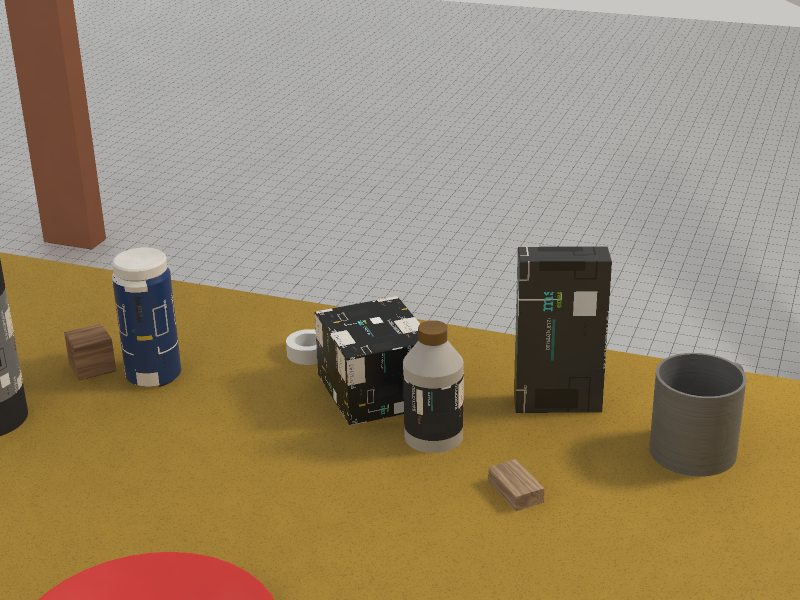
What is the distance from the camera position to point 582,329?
1.32 meters

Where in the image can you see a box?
[561, 328]

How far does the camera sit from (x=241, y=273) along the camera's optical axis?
3384 mm

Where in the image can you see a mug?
(693, 420)

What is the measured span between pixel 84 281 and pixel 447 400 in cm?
62.6

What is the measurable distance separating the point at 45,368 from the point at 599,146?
2.96 meters

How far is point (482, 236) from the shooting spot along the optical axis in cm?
356.5

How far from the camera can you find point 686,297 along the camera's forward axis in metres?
3.21

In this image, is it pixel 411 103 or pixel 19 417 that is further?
pixel 411 103

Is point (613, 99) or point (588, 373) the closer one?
point (588, 373)

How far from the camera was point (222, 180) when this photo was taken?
397.6 cm

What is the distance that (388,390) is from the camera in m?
1.36

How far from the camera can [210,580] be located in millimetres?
1114

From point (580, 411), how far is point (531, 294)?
0.15m

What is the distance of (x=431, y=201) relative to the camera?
379.5 centimetres

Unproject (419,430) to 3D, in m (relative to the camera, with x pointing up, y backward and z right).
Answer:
(-0.134, -1.302, 0.020)

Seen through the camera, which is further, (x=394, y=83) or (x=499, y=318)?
(x=394, y=83)

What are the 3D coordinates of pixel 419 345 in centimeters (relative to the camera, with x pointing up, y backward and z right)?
(-4.6, -127.9, 2.0)

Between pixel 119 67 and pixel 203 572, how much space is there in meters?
4.23
